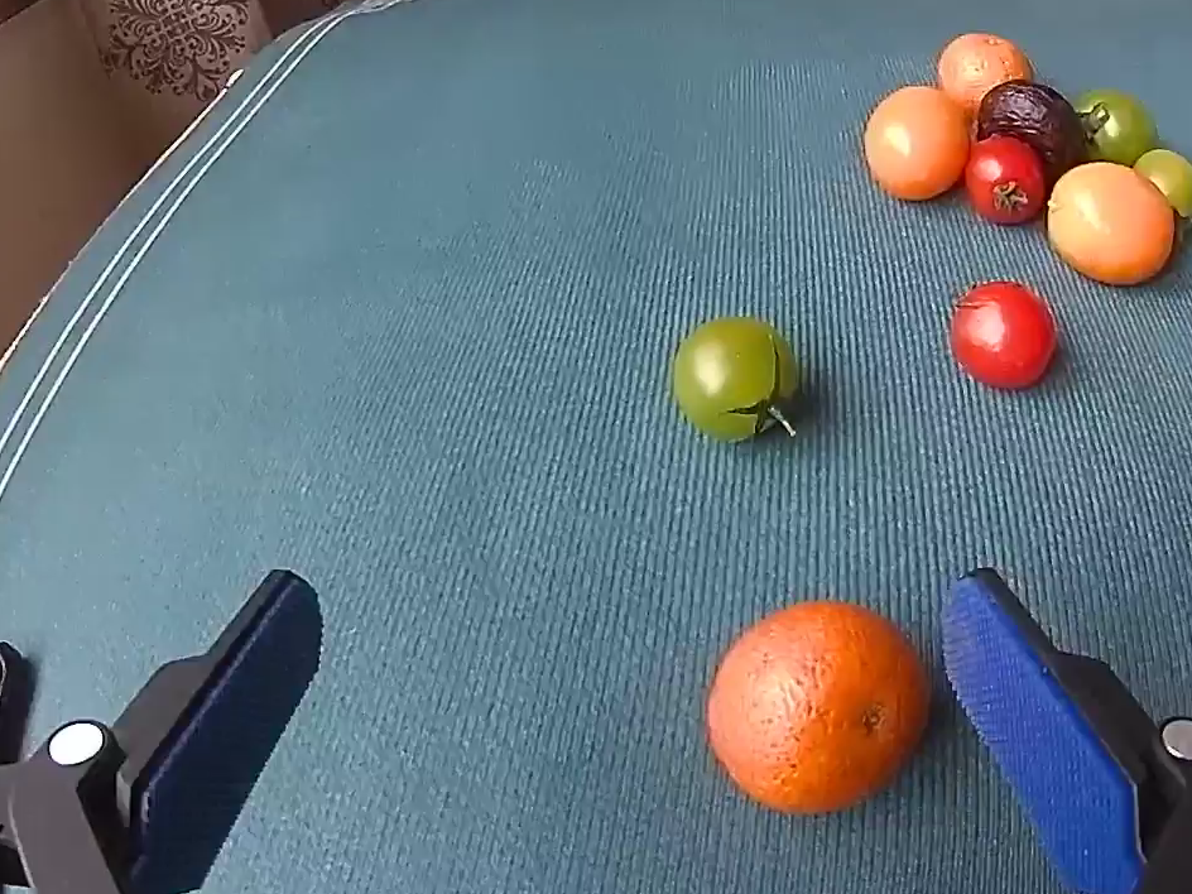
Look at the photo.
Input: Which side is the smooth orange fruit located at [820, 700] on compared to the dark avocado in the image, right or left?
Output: left
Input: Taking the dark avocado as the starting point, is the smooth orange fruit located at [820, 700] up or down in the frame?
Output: down
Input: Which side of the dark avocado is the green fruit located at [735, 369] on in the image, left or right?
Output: left
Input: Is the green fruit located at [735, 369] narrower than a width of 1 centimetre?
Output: no
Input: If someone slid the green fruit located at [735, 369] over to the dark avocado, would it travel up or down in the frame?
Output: up
